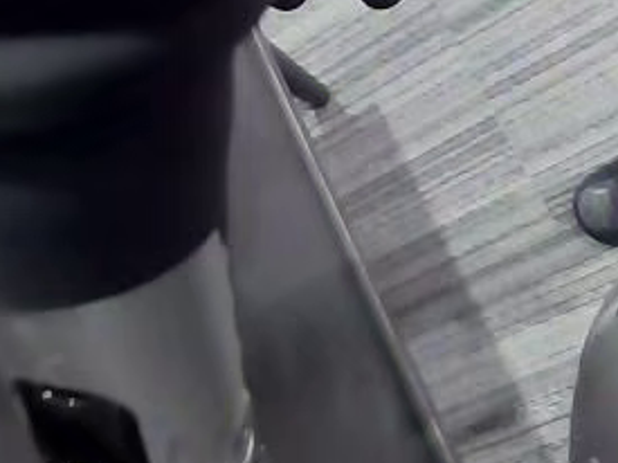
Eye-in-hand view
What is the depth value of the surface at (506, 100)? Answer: Around 64.0 centimeters.
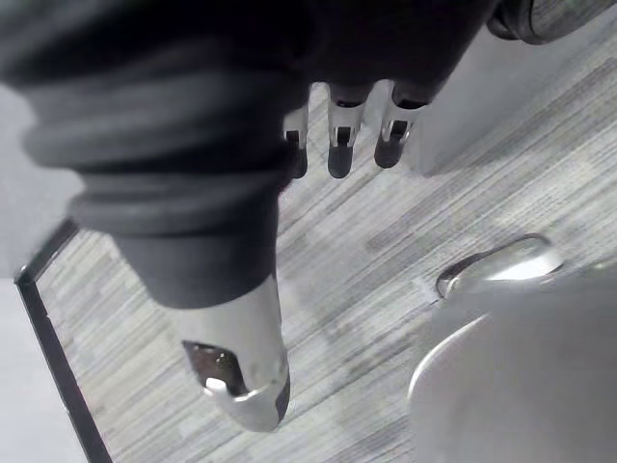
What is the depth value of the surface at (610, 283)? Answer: Around 20.8 centimeters.
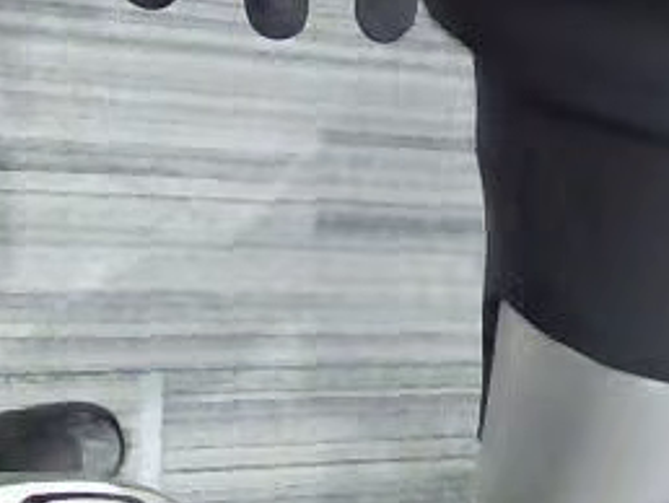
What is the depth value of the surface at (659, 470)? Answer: Around 7.2 centimeters.
